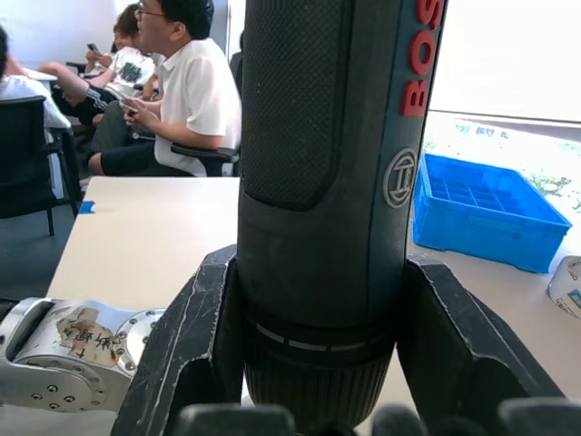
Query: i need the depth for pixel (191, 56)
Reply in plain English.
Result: It's 1223 mm away.
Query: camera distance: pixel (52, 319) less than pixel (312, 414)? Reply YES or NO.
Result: NO
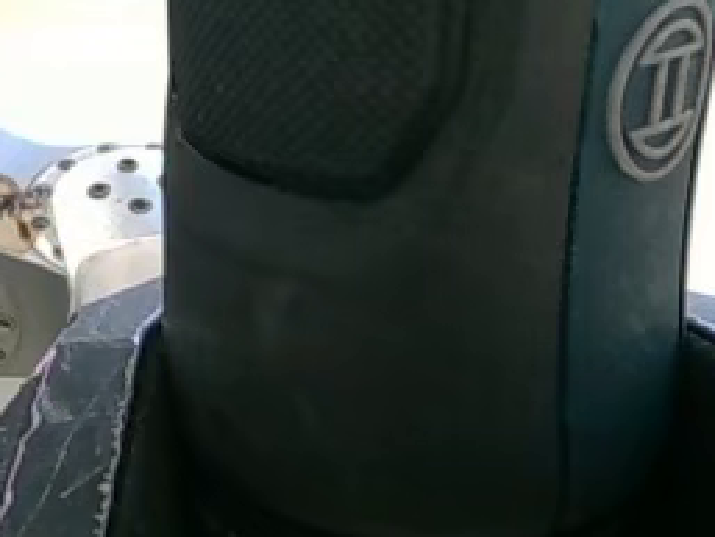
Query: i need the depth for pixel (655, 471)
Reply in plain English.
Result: It's 78 mm away.
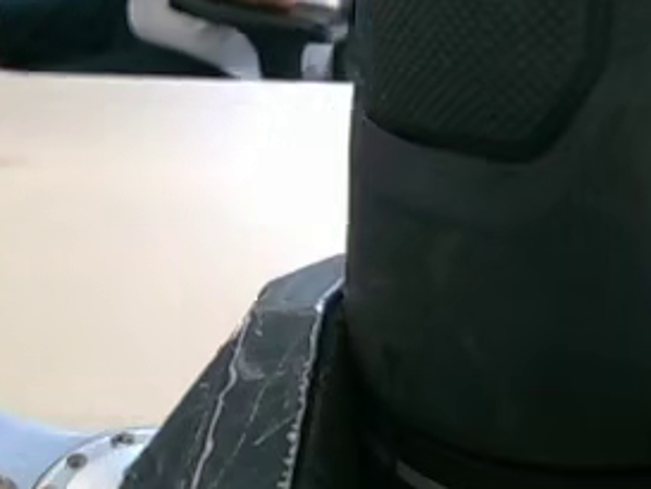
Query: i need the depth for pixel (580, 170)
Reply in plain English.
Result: It's 60 mm away.
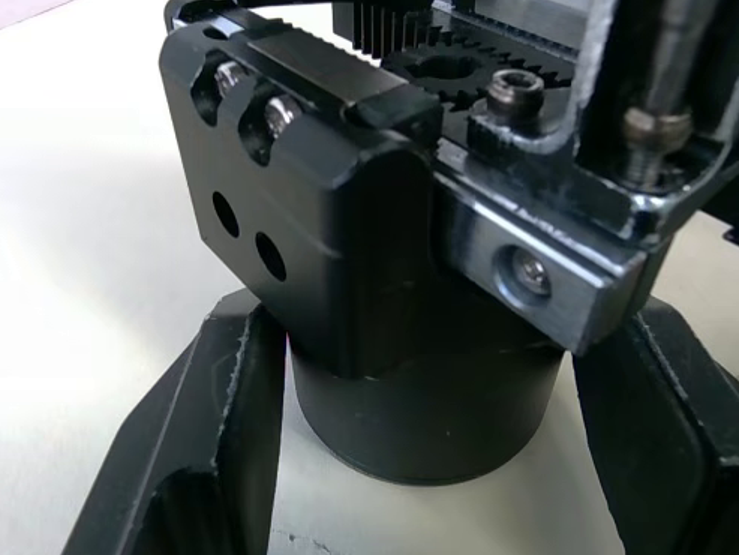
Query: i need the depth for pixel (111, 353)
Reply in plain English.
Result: It's 112 mm away.
